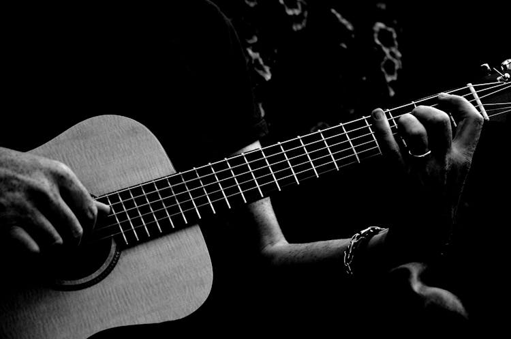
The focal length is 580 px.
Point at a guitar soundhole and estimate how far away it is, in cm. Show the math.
Position in the image: (84, 265)
Edge pixels: (51, 279), (118, 249)
Apparent span = sqrt((118 - 51)^2 + (279 - 249)^2) = 73 px
True span: about 8.1 cm
Distance from the camera = focal length * true span / apparent span = 580 * 8.1 / 73 = 64.4 cm
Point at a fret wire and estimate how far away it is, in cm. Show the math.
Position in the image: (118, 221)
Edge pixels: (107, 196), (127, 243)
Apparent span = sqrt((127 - 107)^2 + (243 - 196)^2) = 51 px
True span: about 5.6 cm
Distance from the camera = focal length * true span / apparent span = 580 * 5.6 / 51 = 63.7 cm
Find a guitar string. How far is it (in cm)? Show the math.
Position in the image: (328, 128)
Edge pixels: (101, 196), (502, 84)
Apparent span = sqrt((502 - 101)^2 + (196 - 84)^2) = 416 px
True span: about 50.5 cm
Distance from the camera = focal length * true span / apparent span = 580 * 50.5 / 416 = 70.4 cm
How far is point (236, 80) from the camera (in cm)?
84.3
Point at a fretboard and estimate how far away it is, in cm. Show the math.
Position in the image: (233, 181)
Edge pixels: (94, 232), (394, 128)
Apparent span = sqrt((394 - 94)^2 + (232 - 128)^2) = 318 px
True span: about 36.7 cm
Distance from the camera = focal length * true span / apparent span = 580 * 36.7 / 318 = 66.9 cm
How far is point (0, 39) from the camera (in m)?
0.73
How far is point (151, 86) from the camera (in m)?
0.80
